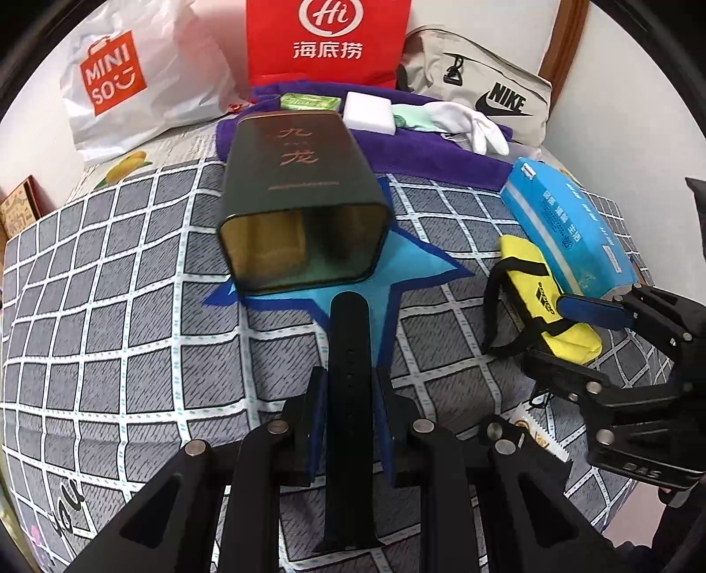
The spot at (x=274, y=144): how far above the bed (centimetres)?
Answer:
It's 6.0 cm up.
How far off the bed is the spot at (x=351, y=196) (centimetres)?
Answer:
It's 5.8 cm up.
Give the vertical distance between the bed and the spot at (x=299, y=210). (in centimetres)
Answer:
It's 5.6 cm up.
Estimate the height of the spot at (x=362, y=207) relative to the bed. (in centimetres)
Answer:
Its height is 5.5 cm.
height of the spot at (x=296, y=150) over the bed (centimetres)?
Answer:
Its height is 6.0 cm.
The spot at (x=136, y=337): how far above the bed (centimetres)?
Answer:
It's 0.0 cm up.
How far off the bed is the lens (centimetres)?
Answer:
The camera is at 12.9 cm.
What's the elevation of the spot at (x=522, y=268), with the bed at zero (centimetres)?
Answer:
Its height is 2.4 cm.
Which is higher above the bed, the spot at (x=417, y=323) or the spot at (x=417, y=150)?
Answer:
It's the spot at (x=417, y=150).
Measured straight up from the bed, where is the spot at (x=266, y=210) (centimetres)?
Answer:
Its height is 5.7 cm.
